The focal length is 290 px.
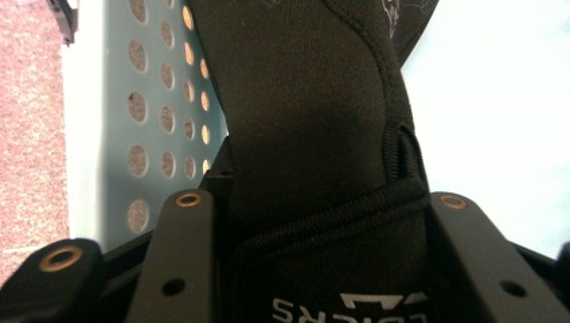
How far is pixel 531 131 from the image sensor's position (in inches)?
5.27

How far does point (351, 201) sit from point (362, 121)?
0.72 inches

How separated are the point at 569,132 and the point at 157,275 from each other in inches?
6.82

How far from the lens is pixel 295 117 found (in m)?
0.068

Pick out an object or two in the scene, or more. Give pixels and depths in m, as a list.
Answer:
- black glove [303, 135]: 0.068 m

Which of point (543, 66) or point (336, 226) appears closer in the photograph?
point (336, 226)

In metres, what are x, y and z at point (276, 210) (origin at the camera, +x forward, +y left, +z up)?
(0.071, 0.002, -0.012)

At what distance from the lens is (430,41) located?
0.142 meters

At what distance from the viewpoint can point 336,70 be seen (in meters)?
0.067

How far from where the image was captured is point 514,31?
0.450 ft

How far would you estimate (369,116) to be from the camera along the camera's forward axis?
67mm

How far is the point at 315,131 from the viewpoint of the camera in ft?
0.222

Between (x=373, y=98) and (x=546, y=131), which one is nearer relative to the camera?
(x=373, y=98)

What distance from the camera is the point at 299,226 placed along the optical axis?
0.220 feet

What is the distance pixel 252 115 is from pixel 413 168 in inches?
1.60

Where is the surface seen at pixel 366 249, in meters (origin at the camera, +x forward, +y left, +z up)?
(0.065, -0.018, -0.019)

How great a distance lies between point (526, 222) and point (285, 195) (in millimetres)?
127
